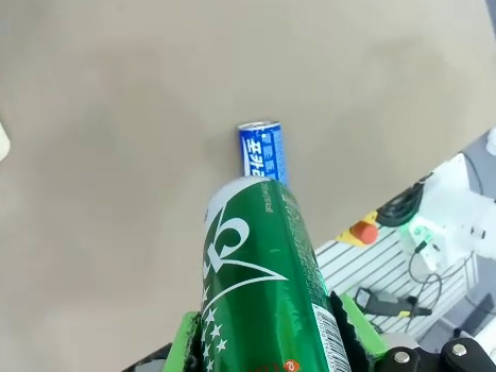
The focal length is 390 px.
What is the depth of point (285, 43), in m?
0.466
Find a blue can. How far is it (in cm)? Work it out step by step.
Position in the image: (261, 145)
Opposite edges: (242, 156), (282, 151)
Apparent size = sqrt((282 - 242)^2 + (156 - 151)^2) = 40 px
True size: about 4.8 cm
Depth = focal length * true size / apparent size = 390 * 4.8 / 40 = 46.8 cm
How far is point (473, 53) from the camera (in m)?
0.582
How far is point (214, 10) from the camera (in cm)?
42.5
